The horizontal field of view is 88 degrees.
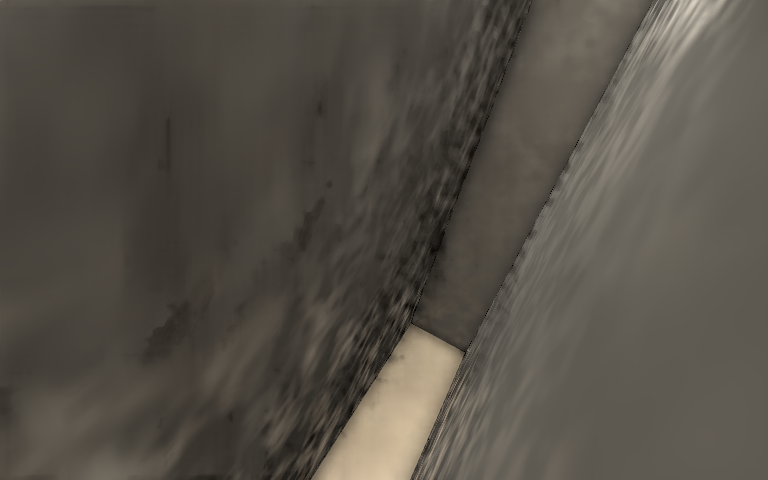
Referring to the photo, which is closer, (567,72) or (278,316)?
(278,316)

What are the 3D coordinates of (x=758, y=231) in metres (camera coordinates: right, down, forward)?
(0.074, -0.002, 0.079)

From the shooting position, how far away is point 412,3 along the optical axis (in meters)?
0.262

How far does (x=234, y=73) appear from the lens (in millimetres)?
153

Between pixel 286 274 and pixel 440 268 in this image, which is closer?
pixel 286 274

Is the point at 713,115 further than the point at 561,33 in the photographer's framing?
No

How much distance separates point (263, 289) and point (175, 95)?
140mm

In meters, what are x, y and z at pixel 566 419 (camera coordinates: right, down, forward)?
(0.060, 0.059, 0.132)

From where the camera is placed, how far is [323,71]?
0.205 m

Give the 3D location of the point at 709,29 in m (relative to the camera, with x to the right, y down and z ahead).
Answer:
(0.155, -0.100, 0.189)

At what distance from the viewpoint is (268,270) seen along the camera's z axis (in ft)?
0.804

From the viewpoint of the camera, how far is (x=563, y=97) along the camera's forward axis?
0.664m

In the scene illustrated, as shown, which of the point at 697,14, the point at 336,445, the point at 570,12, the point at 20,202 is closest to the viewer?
the point at 20,202

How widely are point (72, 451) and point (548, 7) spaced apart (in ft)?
2.435

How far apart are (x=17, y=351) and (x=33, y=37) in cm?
9.3

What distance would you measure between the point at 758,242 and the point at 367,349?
62.2 centimetres

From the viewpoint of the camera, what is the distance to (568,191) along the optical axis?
45.8cm

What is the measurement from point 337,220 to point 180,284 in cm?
14.5

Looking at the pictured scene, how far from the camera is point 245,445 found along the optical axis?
13.49 inches

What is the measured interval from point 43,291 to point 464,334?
953mm

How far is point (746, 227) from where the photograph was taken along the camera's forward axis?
84 mm

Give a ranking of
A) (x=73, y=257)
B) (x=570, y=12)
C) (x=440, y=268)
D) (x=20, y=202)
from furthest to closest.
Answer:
1. (x=440, y=268)
2. (x=570, y=12)
3. (x=73, y=257)
4. (x=20, y=202)

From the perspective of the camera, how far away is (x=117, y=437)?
0.608 feet
